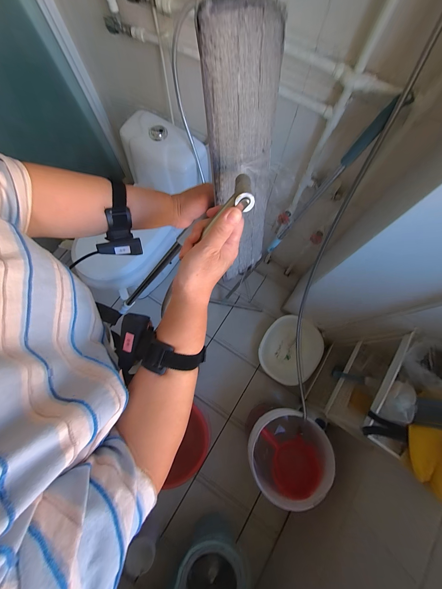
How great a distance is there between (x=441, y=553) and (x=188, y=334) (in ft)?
3.148

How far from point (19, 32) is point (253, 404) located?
80.97 inches

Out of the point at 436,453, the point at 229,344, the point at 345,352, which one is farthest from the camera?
the point at 229,344

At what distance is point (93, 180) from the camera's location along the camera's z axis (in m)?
0.329

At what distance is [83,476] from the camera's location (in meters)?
0.197

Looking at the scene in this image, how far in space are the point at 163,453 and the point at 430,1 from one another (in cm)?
83.3

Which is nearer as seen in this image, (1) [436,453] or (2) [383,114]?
(2) [383,114]

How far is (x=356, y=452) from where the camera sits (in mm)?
1034

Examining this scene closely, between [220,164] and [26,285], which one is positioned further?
[220,164]

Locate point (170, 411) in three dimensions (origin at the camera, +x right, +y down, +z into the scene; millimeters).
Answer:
(-59, 136, 259)

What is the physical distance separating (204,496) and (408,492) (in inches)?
38.35

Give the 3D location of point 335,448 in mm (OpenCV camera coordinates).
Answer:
(566, 757, 1103)

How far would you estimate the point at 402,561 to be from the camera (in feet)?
1.947

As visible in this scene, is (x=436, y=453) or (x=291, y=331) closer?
(x=436, y=453)

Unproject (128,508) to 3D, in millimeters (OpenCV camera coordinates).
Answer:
(-82, 190, 199)

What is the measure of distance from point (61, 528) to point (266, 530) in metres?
1.313

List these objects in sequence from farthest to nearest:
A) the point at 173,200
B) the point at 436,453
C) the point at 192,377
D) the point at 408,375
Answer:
the point at 408,375, the point at 436,453, the point at 173,200, the point at 192,377

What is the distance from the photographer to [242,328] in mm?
1342

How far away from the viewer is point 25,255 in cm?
22.3

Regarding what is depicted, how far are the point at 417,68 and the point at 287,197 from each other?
0.513 metres

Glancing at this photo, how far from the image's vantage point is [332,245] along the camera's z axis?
97.0 centimetres

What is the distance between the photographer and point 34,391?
18.5cm

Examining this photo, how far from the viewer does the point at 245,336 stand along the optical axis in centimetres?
132.7
